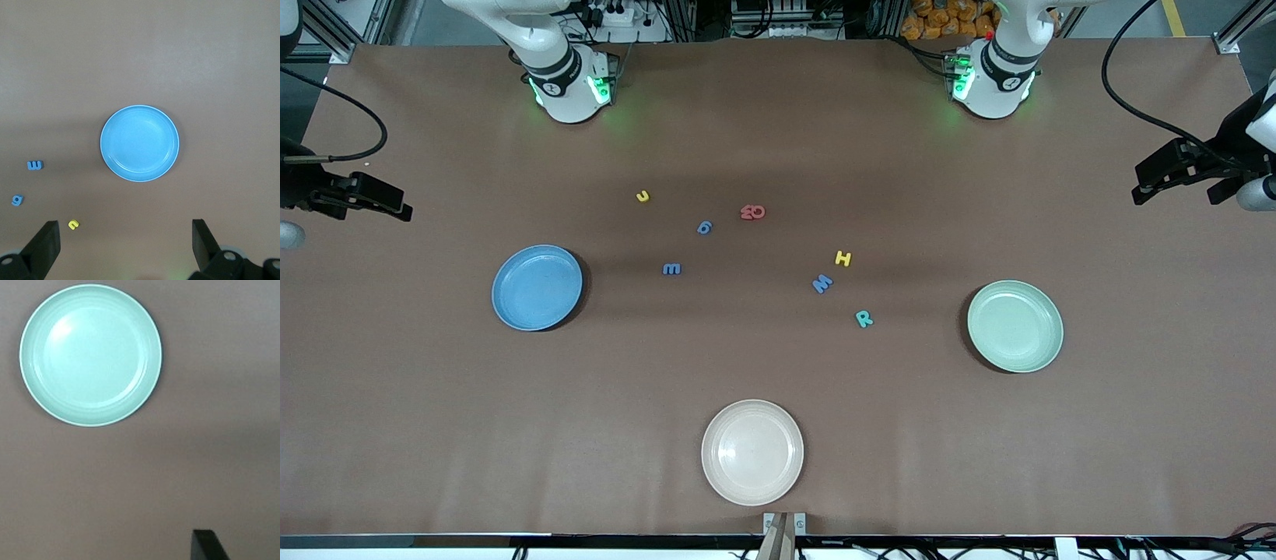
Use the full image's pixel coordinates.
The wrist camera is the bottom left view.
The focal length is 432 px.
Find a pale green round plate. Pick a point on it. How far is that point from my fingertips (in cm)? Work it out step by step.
Where the fingertips would meet: at (65, 550), depth ≈ 16.4 cm
Pale green round plate: at (90, 356), depth ≈ 62.4 cm
Forward = object depth − fingertip depth = 62.4 − 16.4 = 46.0 cm
Right of the fingertips ≈ 0.8 cm
Down from the fingertips ≈ -10.8 cm
Distance = √(forward² + right² + down²) = √(46.0² + 0.8² + (-10.8)²) = 47.3 cm
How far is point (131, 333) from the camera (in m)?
0.62
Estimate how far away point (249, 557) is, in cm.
66.6
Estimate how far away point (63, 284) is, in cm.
61.5
